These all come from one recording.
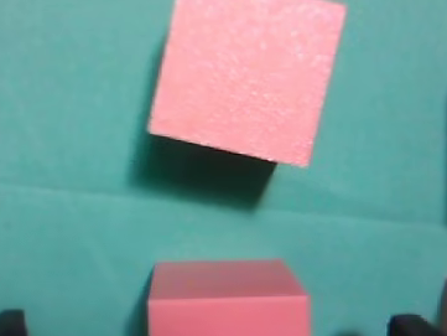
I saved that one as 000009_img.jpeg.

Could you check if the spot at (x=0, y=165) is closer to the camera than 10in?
yes
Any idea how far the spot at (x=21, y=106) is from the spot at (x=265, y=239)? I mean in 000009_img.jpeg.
~2.5in
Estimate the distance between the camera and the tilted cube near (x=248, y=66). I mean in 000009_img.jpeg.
~4.4in
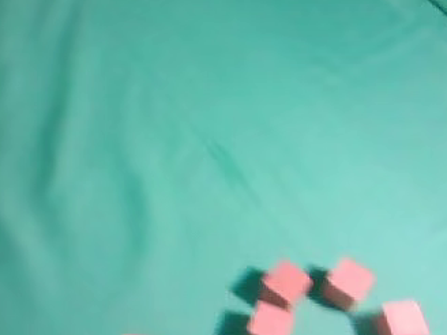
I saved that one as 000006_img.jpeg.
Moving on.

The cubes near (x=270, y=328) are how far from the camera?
~20.9in
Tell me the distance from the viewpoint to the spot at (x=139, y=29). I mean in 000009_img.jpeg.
~5.4in
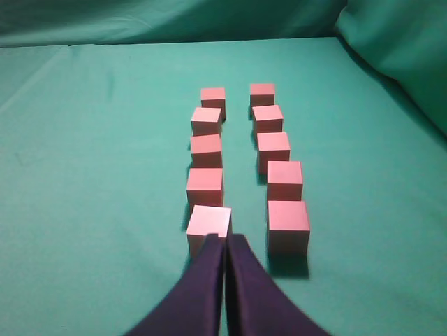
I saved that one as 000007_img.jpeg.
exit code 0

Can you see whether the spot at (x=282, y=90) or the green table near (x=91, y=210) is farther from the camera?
the spot at (x=282, y=90)
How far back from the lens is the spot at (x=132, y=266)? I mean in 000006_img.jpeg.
~23.2in
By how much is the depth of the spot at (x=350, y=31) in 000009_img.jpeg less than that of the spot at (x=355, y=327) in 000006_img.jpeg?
16.8in
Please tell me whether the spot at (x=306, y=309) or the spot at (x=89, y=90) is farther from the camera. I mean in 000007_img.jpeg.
the spot at (x=89, y=90)
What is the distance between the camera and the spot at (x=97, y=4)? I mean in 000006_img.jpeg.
~32.1in
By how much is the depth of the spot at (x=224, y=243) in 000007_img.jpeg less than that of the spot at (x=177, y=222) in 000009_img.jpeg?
1.3in
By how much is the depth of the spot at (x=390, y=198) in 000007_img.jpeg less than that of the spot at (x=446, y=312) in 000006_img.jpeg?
11.3in
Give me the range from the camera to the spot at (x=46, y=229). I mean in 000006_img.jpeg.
~23.9in
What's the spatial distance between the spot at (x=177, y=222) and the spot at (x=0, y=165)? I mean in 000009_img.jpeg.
~1.7in
